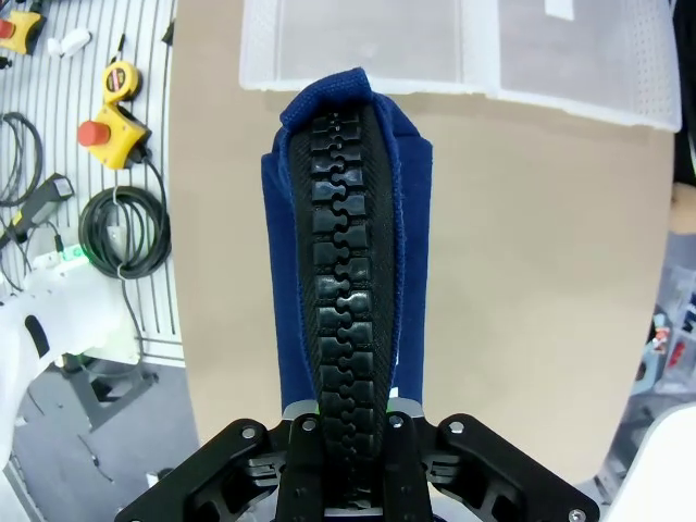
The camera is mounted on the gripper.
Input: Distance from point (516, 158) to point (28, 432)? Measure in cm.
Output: It's about 276.1 cm.
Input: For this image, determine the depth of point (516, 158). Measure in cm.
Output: 37.3 cm.
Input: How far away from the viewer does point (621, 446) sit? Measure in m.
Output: Depth: 1.279 m.
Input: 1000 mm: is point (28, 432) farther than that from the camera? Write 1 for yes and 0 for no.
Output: 1
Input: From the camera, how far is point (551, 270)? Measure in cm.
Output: The camera is 39.8 cm from point (551, 270).
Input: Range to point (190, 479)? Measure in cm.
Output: It's roughly 9.2 cm from the lens.
